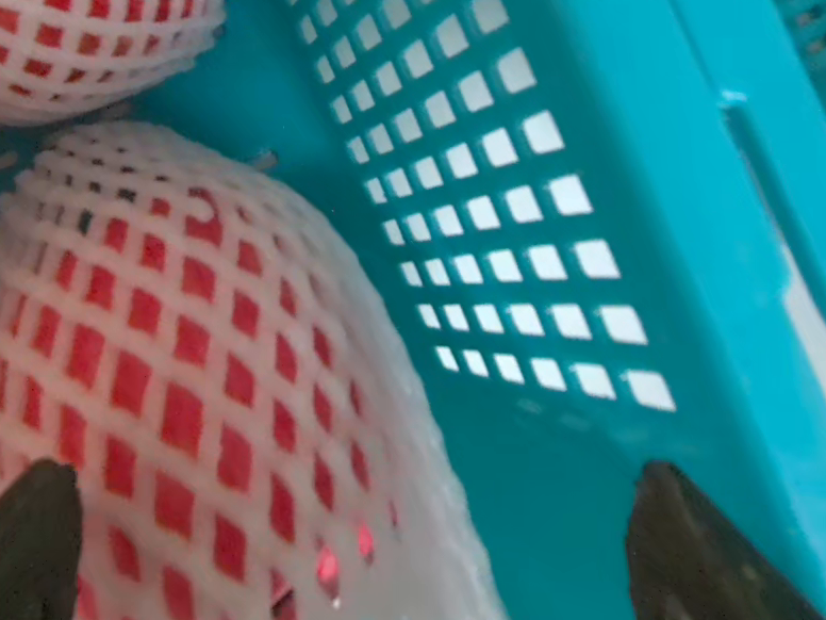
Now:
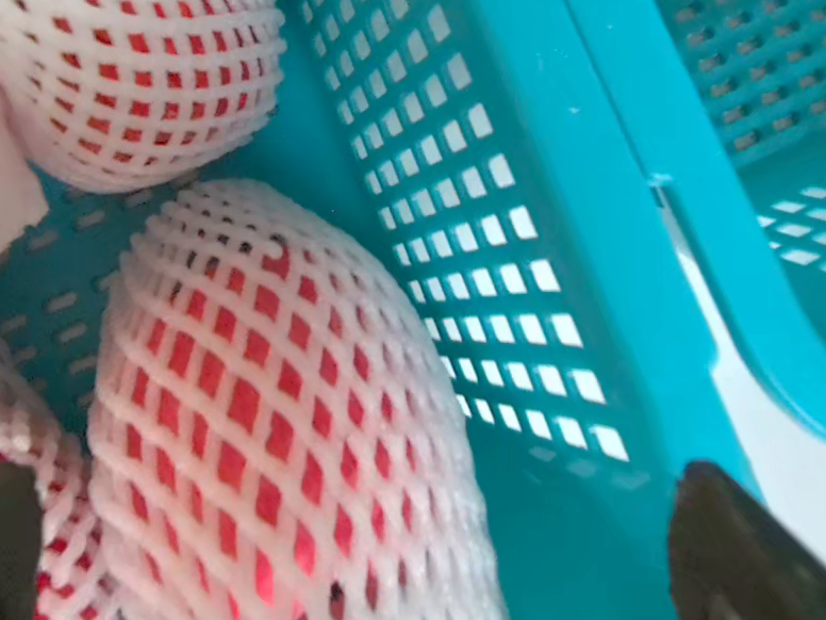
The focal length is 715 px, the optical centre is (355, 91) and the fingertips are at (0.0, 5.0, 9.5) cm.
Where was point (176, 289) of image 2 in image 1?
[66, 263]
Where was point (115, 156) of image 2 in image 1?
[27, 66]
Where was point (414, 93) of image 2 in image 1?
out of view
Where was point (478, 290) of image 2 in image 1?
[474, 222]
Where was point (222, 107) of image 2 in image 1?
[164, 9]
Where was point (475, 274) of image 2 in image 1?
[471, 203]
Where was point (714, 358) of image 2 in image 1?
[787, 294]
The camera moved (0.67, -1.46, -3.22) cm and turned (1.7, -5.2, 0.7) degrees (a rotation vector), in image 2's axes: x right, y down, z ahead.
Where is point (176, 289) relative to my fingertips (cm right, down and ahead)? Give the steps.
Match in image 1: (66, 263)
Lens distortion: small, but non-square pixels can throw off triangulation
Estimated depth ≈ 15.7 cm
Right of the camera ≈ -3.9 cm
Down from the camera ≈ 4.1 cm
From the fingertips = (right, down, depth) − fingertips = (-3.9, 4.1, 15.7) − (0.0, 5.0, 9.5) = (-3.9, -0.9, 6.2) cm
Between the fingers? no
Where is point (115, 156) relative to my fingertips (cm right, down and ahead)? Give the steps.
Match in image 1: (27, 66)
Lens distortion: small, but non-square pixels can throw off triangulation
Estimated depth ≈ 16.3 cm
Right of the camera = (x − centre x) × depth / focal length = (115 − 355) × 16.3 / 715 = -5.5 cm
Down from the camera = (y − centre y) × depth / focal length = (156 − 91) × 16.3 / 715 = 1.5 cm
From the fingertips = (right, down, depth) − fingertips = (-5.5, 1.5, 16.3) − (0.0, 5.0, 9.5) = (-5.5, -3.5, 6.8) cm
Between the fingers? no
